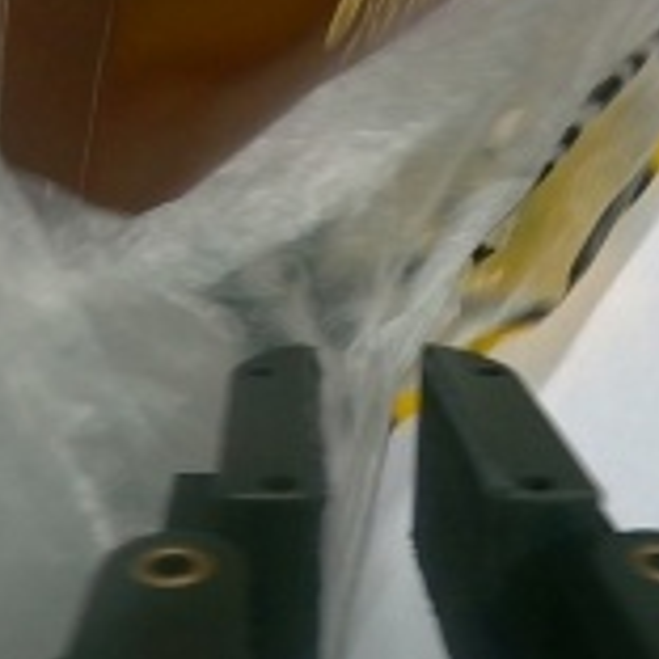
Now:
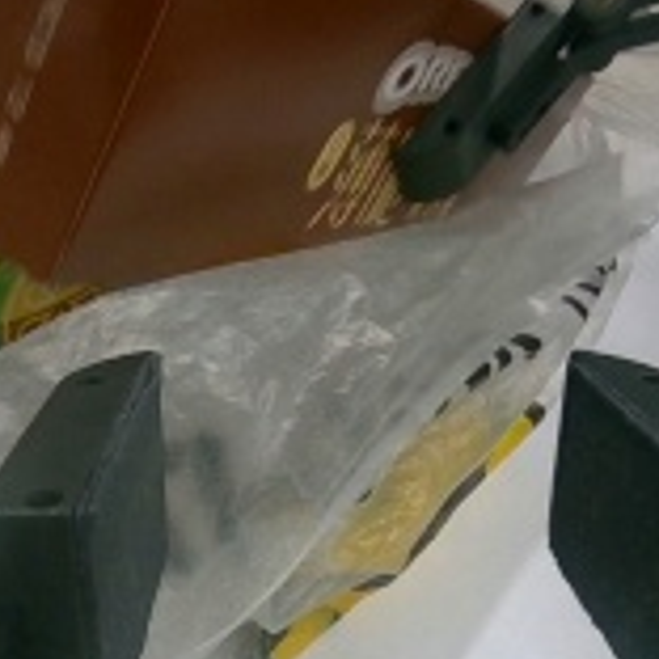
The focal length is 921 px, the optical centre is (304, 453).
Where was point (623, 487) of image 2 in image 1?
on the gripper
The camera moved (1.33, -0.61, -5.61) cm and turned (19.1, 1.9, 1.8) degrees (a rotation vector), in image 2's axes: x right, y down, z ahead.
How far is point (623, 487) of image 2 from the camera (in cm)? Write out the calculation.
Match in image 1: it moves with the camera, so can't triangulate
Depth by eye ≈ 9.4 cm
